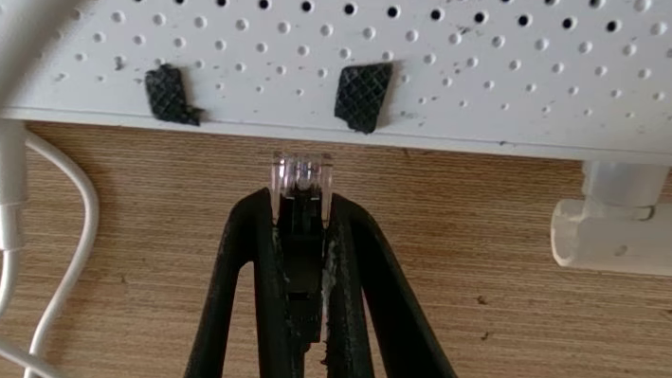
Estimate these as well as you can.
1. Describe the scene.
A black gripper holds a small clear plug just in front of a white device covered in rows of holes and dimples. Two dark textured patches are stuck to the device, which sits on a brown wood-grain surface. White cables run along the left, and a translucent white cylindrical part is on the right.
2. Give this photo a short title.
Black gripper holding a clear plug
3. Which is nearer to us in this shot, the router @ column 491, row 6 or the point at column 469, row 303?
It looks like the router @ column 491, row 6 is nearer.
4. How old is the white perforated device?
The photo can't show how old it is.
